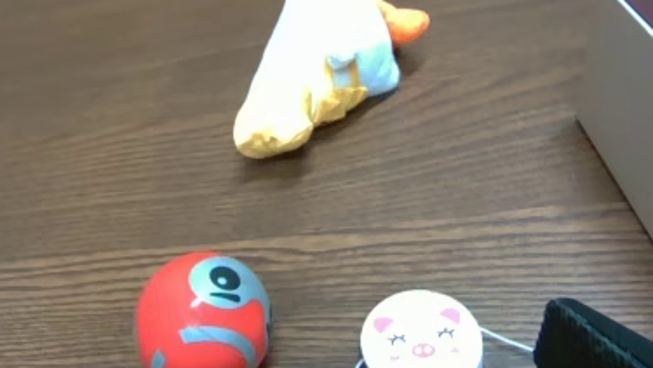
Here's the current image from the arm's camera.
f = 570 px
In the camera on the hand, the round pig-faced rattle @ [422, 332] is how much up or down from the gripper center line? Tell me briefly.

Moving 0.115 metres down aligns it.

Do you need to move left to be aligned with the red ball? (yes/no)

Yes

what's the side-to-side gap from the fingers to the round pig-faced rattle @ [422, 332]
Tell me briefly.

0.067 metres to the right, approximately.

How far is the round pig-faced rattle @ [422, 332] in front of your fingers, counting only the gripper's forward direction? Tell me briefly.

Something like 0.105 metres.

